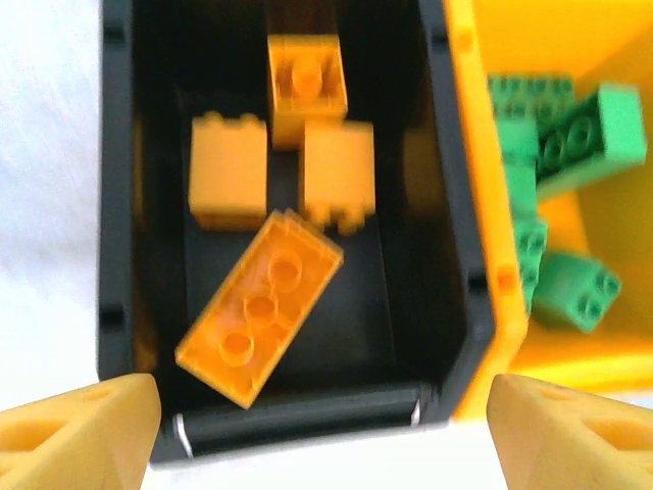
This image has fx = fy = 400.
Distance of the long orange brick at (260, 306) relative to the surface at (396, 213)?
7.5 centimeters
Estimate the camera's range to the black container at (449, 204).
13.4 centimeters
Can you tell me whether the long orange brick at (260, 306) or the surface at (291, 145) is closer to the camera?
the long orange brick at (260, 306)
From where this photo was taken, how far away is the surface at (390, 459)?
19.3 centimeters
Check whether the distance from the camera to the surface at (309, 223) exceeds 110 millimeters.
yes
